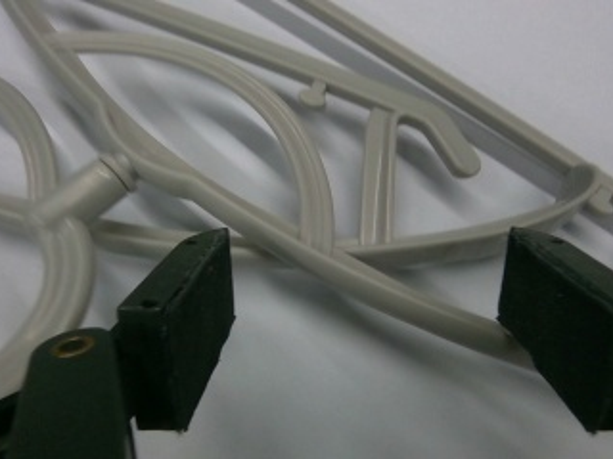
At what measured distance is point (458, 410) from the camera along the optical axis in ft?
0.377

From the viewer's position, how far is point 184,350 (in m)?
0.070

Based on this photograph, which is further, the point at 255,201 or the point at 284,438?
the point at 255,201

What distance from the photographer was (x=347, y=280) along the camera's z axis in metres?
0.112

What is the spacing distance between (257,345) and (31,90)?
0.445ft

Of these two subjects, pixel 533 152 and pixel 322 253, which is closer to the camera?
pixel 322 253

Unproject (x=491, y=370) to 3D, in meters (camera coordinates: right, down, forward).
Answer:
(0.054, 0.042, 0.119)

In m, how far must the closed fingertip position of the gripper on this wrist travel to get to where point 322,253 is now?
0.011

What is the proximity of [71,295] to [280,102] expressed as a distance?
0.087 metres

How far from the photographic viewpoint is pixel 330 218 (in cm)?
12.0

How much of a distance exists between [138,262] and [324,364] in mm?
67

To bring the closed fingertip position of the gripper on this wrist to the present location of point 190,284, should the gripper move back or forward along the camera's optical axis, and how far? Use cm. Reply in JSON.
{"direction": "back", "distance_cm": 3.9}

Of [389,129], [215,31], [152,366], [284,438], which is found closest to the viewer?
[152,366]

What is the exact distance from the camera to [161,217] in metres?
0.143

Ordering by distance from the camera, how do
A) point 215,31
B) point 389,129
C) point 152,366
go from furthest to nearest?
point 215,31 > point 389,129 > point 152,366

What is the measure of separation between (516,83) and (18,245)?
0.193m

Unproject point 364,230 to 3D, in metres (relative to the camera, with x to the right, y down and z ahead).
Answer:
(0.018, 0.000, 0.125)

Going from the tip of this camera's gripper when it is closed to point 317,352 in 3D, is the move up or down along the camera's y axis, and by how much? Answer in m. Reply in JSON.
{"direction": "down", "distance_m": 0.030}

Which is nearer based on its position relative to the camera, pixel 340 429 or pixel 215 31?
pixel 340 429

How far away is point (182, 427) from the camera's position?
2.74 inches

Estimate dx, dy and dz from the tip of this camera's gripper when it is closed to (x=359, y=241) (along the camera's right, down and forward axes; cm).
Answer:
(0.1, -0.3, 1.3)

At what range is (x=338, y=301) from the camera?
0.130 metres

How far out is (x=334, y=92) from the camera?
0.486ft

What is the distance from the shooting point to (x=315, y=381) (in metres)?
0.120

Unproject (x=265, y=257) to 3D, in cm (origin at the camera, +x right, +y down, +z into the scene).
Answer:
(-1.2, 0.8, 12.6)

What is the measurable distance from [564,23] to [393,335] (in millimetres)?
163
